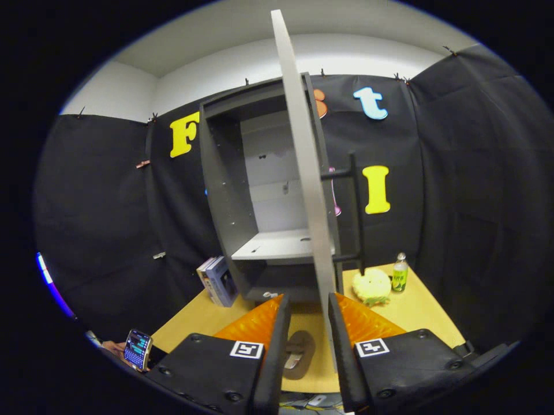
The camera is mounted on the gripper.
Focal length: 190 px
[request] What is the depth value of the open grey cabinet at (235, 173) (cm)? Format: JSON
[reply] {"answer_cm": 77}
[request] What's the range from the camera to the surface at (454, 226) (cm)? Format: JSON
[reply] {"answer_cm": 72}
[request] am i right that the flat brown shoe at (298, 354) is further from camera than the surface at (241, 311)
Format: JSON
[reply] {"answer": false}
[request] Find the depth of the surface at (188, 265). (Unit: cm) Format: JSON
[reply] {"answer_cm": 113}
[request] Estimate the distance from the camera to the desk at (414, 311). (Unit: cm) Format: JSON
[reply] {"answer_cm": 45}
